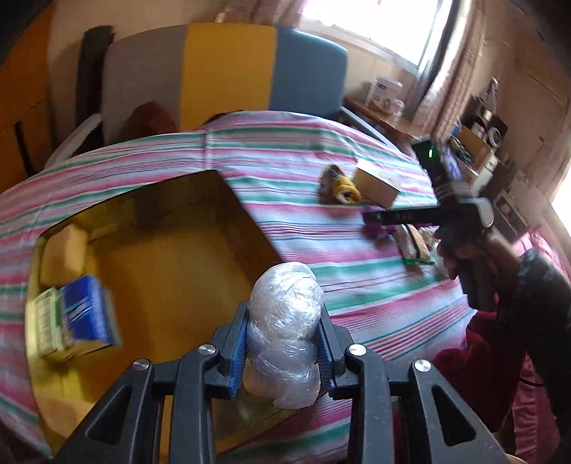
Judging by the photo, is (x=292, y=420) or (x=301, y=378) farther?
(x=292, y=420)

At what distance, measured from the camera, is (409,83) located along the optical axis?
1.206m

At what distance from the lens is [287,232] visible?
290mm

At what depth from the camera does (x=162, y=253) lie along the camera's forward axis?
0.229 metres

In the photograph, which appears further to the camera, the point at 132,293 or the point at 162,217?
the point at 162,217

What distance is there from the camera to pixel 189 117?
0.775 metres

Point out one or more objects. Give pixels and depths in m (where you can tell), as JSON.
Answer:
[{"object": "blue packet", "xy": [87, 314]}, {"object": "open yellow-lined box", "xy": [169, 256], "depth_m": 0.230}]

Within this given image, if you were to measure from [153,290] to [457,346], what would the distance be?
15.79 inches

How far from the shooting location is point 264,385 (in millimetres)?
86

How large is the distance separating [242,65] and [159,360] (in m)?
0.976

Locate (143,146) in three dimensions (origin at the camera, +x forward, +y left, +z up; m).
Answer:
(0.377, 0.298, 0.187)

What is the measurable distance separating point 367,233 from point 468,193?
185 mm

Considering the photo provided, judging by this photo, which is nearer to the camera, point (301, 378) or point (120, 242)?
point (301, 378)

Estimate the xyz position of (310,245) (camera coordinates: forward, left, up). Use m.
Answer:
(0.285, -0.032, -0.017)

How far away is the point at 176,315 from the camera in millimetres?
187

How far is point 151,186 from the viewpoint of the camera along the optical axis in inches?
9.17

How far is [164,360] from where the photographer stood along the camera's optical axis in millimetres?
154

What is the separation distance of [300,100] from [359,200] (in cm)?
72.9
